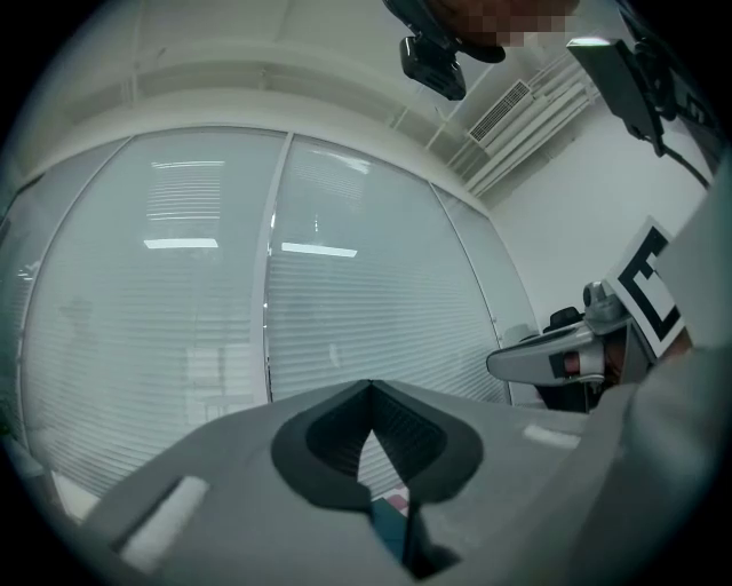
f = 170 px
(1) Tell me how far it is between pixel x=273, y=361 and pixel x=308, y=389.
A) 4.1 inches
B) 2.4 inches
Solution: A
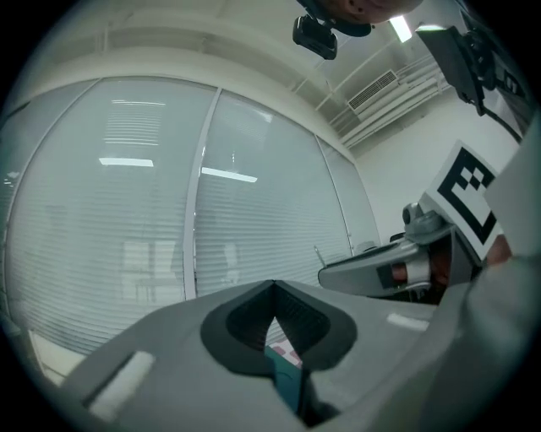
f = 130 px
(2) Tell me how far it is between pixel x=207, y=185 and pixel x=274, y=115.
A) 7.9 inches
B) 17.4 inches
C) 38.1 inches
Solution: C
